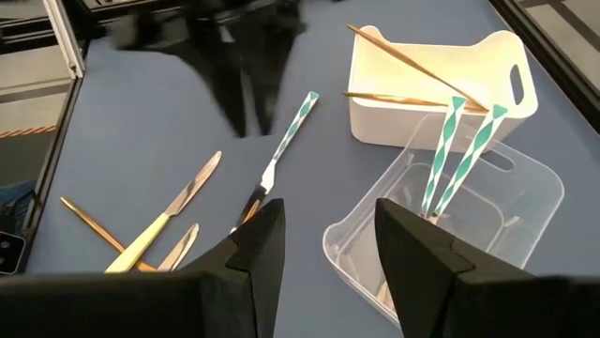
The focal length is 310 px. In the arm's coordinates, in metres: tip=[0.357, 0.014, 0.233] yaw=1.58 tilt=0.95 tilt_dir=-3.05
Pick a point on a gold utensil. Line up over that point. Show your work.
Gold utensil: at (132, 253)
Going straight down, the gripper lands at: (337, 315)
Gap right in the picture ≈ -0.226 m
Gap up in the picture ≈ 0.064 m
Picture right, in the arm's axes = (cos(yaw), sin(yaw)) = (cos(1.58), sin(1.58)) = (-0.009, 1.000)
Picture up, in the arm's axes = (-sin(yaw), cos(yaw)) = (-1.000, -0.009)
Move = gap right × picture right + gap up × picture up = -0.226 × (-0.009, 1.000) + 0.064 × (-1.000, -0.009) = (-0.062, -0.227) m
Target = tip + move = (0.357, 0.014) + (-0.062, -0.227) = (0.295, -0.213) m
Distance to move = √((-0.062)² + (-0.227)²) = 0.235 m
Lined up to begin with (within 0.02 m)? 0.235 ≥ 0.02, so no
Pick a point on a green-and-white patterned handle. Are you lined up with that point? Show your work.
Green-and-white patterned handle: at (497, 115)
Going straight down, the gripper lands at: (337, 315)
Gap right in the picture ≈ 0.164 m
Gap up in the picture ≈ 0.155 m
Picture right, in the arm's axes = (cos(yaw), sin(yaw)) = (cos(1.58), sin(1.58)) = (-0.009, 1.000)
Picture up, in the arm's axes = (-sin(yaw), cos(yaw)) = (-1.000, -0.009)
Move = gap right × picture right + gap up × picture up = 0.164 × (-0.009, 1.000) + 0.155 × (-1.000, -0.009) = (-0.156, 0.163) m
Target = tip + move = (0.357, 0.014) + (-0.156, 0.163) = (0.201, 0.177) m
Distance to move = √((-0.156)² + 0.163²) = 0.226 m
Lined up (within 0.02 m)? 0.226 ≥ 0.02, so no
